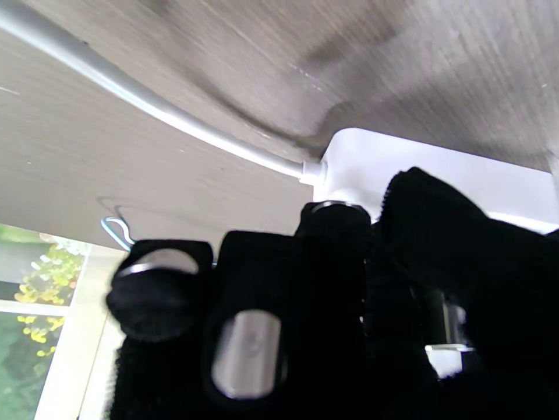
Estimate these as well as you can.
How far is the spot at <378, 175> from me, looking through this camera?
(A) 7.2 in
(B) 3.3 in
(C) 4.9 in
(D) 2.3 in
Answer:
C
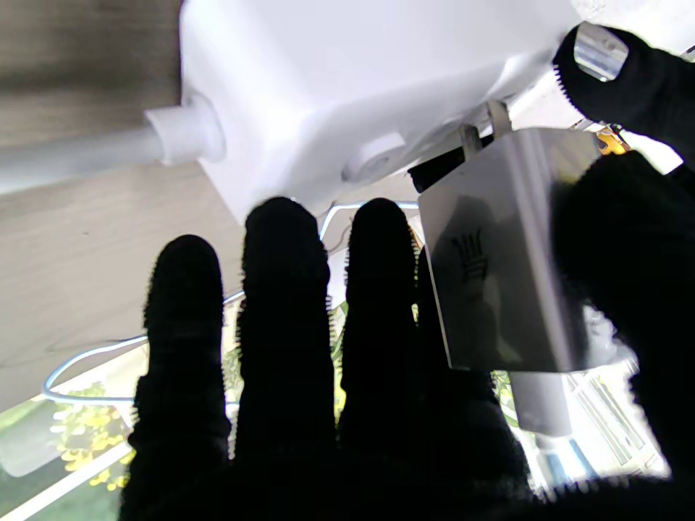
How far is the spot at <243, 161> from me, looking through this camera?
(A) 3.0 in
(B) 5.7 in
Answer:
A
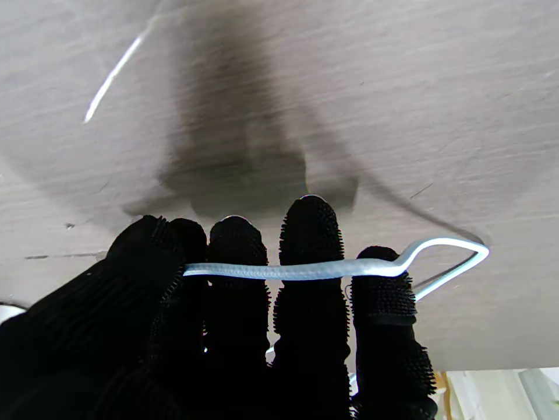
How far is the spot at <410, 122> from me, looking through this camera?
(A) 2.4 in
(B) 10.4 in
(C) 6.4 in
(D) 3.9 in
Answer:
D
